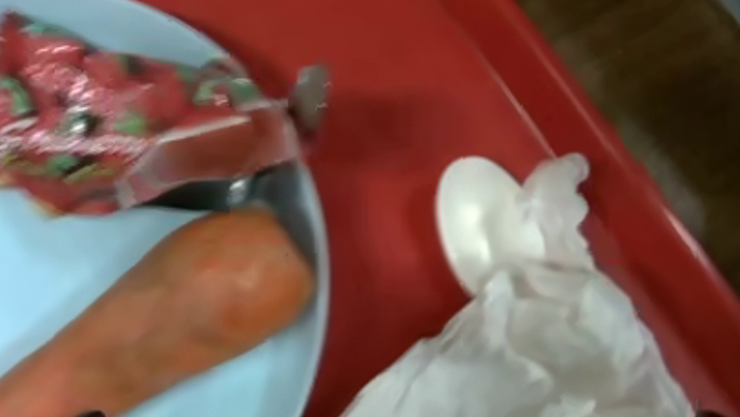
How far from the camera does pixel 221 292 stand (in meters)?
0.15

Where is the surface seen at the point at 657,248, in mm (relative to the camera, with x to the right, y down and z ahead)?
(89, 12, 178)

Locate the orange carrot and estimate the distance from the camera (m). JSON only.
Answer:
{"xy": [133, 341], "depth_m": 0.144}

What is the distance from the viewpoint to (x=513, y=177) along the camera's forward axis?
19.2cm

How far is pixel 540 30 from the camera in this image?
208 mm

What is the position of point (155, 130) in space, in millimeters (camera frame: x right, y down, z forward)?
(-60, -22, 171)

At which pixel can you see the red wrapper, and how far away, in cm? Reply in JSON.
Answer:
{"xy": [95, 111], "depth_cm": 18.3}

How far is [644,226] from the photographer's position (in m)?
0.18

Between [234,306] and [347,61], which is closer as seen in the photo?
[234,306]

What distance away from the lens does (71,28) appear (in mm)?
189

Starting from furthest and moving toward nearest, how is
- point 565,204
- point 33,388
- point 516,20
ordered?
point 516,20
point 565,204
point 33,388

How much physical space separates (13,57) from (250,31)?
72mm

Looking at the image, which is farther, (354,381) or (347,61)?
(347,61)

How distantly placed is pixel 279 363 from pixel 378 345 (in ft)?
0.10

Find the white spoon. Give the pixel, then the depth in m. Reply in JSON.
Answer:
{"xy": [480, 232], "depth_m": 0.178}

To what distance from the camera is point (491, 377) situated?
5.61 inches

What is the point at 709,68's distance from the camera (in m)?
0.20

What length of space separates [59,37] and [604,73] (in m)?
0.18

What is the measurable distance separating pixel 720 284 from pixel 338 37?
14.6 cm

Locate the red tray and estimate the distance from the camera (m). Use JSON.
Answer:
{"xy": [423, 51], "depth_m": 0.203}

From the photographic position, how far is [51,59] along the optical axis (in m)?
0.19
